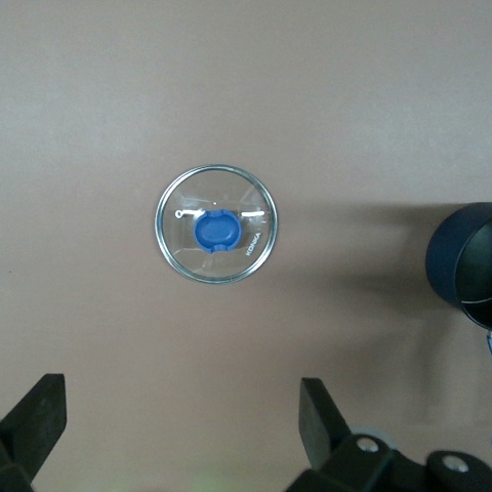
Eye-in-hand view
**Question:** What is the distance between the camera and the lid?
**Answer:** Approx. 0.519 m.

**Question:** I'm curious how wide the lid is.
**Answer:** Approx. 0.175 m.

